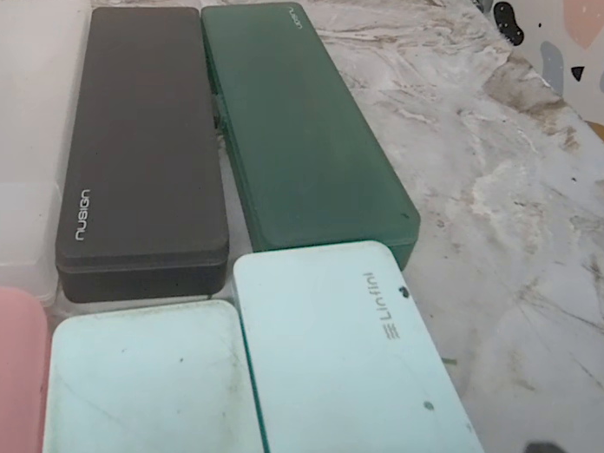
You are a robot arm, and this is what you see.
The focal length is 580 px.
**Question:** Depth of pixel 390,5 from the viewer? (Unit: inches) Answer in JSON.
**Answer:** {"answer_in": 17.7}

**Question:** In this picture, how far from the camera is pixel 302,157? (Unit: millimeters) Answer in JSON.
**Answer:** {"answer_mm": 260}

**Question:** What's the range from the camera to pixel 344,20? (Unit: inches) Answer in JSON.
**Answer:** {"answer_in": 16.6}

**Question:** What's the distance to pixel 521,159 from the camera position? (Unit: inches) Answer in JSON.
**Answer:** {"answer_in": 13.1}

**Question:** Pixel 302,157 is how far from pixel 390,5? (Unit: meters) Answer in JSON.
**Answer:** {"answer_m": 0.241}

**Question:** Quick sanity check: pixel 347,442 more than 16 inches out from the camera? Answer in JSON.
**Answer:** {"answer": false}

